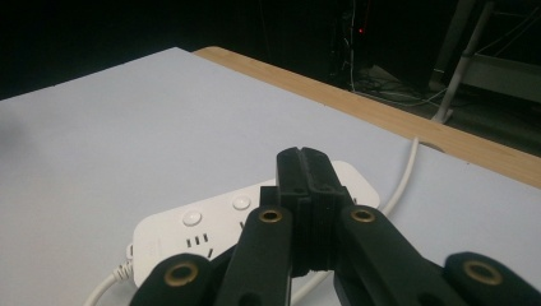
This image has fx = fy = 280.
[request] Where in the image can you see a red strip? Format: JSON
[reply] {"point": null}
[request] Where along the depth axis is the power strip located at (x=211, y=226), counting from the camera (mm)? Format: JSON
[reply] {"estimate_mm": 222}
